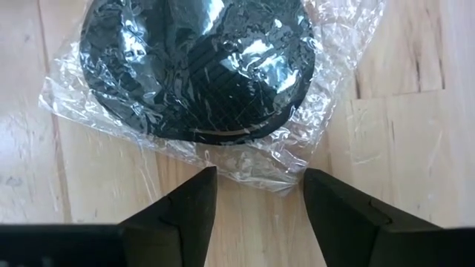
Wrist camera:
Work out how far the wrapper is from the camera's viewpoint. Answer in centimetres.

9 cm

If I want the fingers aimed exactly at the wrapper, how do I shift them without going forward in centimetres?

2 cm left; 4 cm up

